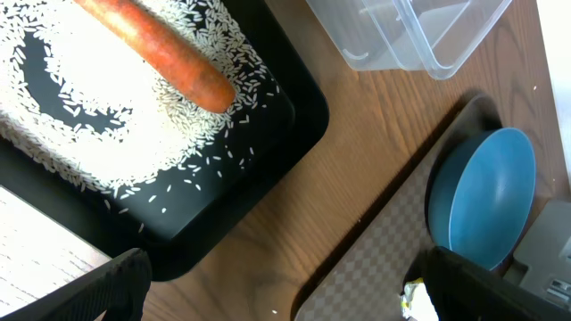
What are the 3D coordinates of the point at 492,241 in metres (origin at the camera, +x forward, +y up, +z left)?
(0.424, -0.118, -0.304)

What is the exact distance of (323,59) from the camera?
270 millimetres

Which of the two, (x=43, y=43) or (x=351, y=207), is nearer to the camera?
(x=43, y=43)

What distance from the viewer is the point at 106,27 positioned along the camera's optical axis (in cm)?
17.9

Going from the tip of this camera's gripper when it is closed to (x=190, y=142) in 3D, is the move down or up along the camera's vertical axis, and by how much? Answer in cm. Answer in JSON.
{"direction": "up", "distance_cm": 4.9}

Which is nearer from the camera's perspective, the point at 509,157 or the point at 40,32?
the point at 40,32

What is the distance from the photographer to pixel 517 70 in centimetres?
43.8

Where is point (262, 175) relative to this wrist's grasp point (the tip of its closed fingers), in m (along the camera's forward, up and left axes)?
(0.145, 0.022, 0.020)

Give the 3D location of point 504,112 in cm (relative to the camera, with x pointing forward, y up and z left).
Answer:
(44.1, 7.5, -33.4)

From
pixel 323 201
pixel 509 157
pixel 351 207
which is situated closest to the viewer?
pixel 323 201

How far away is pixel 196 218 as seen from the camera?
237 millimetres

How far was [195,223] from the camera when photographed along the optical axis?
235 millimetres

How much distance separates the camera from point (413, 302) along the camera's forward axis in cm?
37.0

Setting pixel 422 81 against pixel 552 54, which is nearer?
pixel 422 81

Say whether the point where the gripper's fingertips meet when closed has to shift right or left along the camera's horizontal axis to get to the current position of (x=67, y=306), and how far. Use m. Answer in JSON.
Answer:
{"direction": "left", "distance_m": 0.046}

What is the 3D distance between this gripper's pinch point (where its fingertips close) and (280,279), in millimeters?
218

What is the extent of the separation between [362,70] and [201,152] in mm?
180

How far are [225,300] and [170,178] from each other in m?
0.129

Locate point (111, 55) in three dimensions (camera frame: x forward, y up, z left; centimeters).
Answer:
(19.1, 7.0, 11.7)

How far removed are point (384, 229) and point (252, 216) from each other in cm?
17.0

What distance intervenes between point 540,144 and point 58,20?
27.16 inches

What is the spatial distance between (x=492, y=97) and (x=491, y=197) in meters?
0.149

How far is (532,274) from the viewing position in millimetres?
495

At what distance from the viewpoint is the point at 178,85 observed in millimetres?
194

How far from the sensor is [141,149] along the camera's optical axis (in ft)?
0.689

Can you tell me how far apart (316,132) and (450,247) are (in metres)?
0.242

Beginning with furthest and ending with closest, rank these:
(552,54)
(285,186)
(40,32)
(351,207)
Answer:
(552,54) > (351,207) > (285,186) > (40,32)
